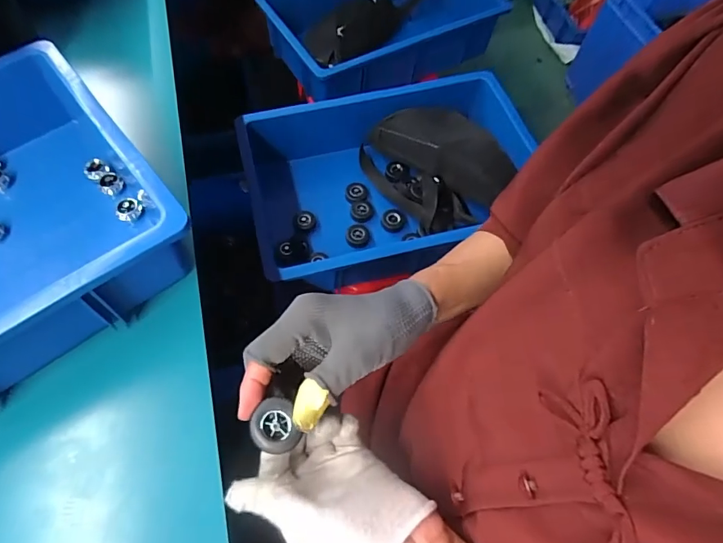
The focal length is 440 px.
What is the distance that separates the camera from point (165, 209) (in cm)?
33.6

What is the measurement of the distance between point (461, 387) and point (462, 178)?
1.516 ft

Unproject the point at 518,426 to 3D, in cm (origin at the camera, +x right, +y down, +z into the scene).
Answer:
(8.9, 9.0, 26.6)

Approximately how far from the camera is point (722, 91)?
0.217 m

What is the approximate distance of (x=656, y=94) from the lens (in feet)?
0.809

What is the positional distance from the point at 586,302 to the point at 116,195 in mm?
440

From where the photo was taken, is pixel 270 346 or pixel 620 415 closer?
pixel 620 415

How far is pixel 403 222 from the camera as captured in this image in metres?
0.728

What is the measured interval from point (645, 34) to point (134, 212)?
62.89 inches

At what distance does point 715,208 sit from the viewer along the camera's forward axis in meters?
0.170

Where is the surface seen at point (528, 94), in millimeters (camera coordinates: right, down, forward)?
(578, -625, 1624)

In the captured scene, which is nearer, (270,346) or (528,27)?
(270,346)

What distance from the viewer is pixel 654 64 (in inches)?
9.86

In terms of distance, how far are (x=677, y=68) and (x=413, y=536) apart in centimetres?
29.3

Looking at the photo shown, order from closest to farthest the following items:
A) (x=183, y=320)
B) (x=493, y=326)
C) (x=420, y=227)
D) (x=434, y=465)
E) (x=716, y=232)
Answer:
(x=716, y=232)
(x=493, y=326)
(x=434, y=465)
(x=183, y=320)
(x=420, y=227)

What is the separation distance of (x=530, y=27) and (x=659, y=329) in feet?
6.211

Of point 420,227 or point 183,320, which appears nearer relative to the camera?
point 183,320

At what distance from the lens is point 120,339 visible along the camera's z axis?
15.48 inches

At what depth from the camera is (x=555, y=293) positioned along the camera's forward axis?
0.866 ft

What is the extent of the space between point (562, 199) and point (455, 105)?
50.9cm

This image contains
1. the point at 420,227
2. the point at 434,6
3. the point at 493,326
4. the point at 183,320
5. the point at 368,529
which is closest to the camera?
the point at 368,529

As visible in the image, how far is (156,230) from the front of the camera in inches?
12.93

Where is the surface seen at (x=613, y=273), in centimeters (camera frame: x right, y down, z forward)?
(12.3, 0.1, 23.2)
